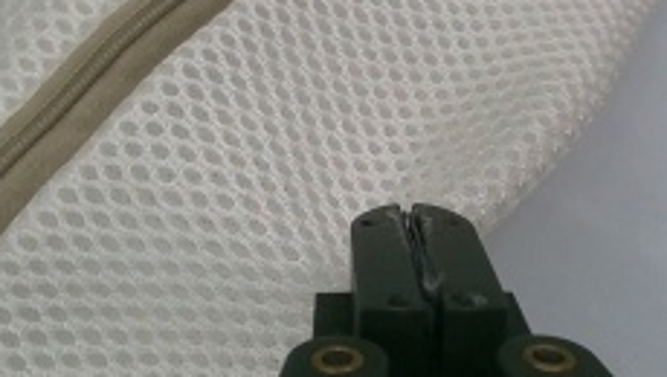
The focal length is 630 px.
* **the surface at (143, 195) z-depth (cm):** 12.5
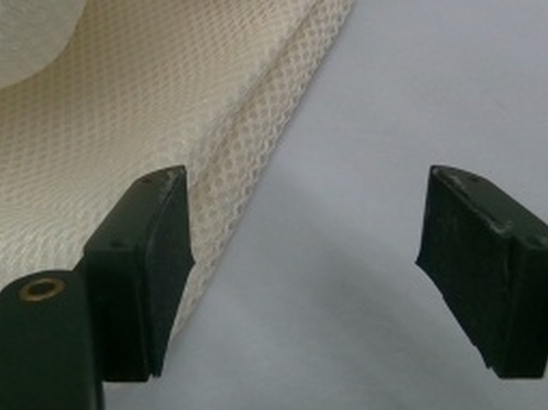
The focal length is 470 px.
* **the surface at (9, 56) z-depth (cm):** 13.1
